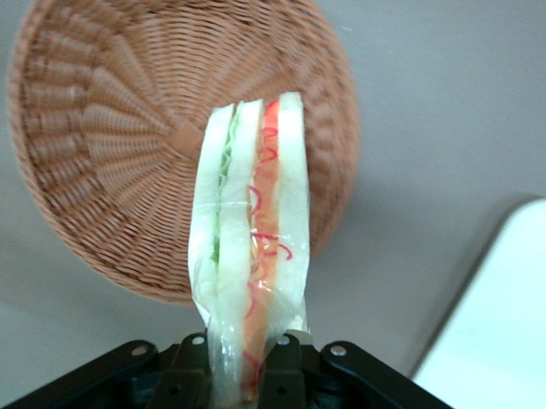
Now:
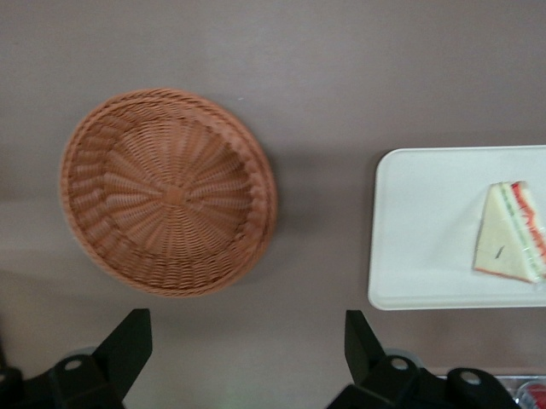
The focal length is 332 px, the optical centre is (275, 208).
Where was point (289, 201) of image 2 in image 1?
[352, 214]
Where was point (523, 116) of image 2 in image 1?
out of view
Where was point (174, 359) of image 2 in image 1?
hidden
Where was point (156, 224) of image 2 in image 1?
[145, 173]
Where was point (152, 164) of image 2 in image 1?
[172, 79]
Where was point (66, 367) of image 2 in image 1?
on the gripper
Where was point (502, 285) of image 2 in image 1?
out of view
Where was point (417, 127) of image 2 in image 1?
out of view
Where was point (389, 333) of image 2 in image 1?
out of view
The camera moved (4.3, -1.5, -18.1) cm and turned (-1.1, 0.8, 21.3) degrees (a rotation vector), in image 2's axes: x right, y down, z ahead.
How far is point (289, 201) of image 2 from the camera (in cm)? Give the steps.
Match in image 1: (352, 214)
Lens distortion: small
Corrected for the turn = (352, 214) rotated by (1.1, -0.8, -21.3) degrees = (343, 180)
Disparity in x = 343 - 289 = 54 px
Pixels from centre = 343 - 275 = 68 px
Depth = (focal length · move right - pixels from centre · move ahead) / disparity = (332 · 4.3 - 68 · (-18.1)) / 54 = (1427.6 - (-1230.8)) / 54 = 2658.4 / 54 = 49.2 cm
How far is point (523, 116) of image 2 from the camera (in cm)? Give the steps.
Match in image 1: out of view, so can't triangulate
Depth by eye ≈ 45.5 cm
